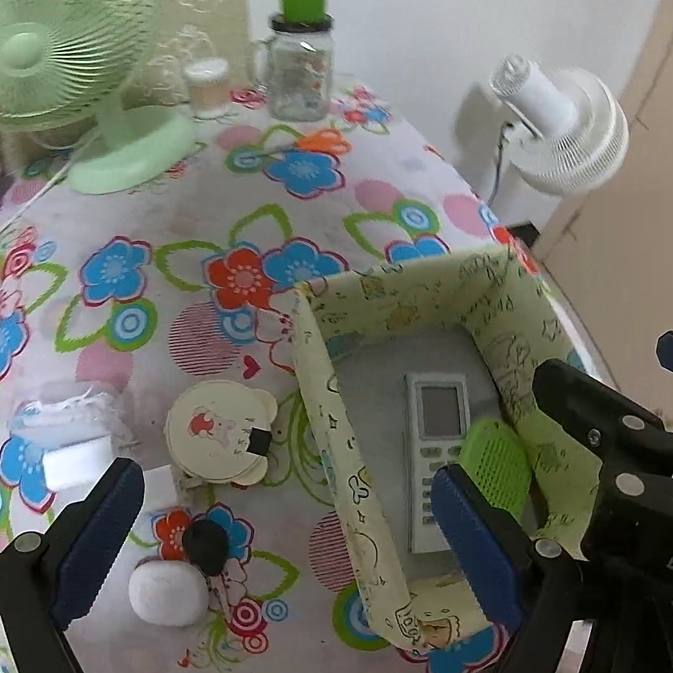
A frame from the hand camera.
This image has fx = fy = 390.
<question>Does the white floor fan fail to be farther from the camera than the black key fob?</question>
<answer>no</answer>
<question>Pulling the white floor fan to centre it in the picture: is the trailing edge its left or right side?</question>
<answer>right</answer>
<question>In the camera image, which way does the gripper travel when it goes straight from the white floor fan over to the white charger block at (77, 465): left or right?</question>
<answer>left</answer>
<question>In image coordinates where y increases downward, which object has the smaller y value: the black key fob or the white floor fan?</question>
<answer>the white floor fan</answer>
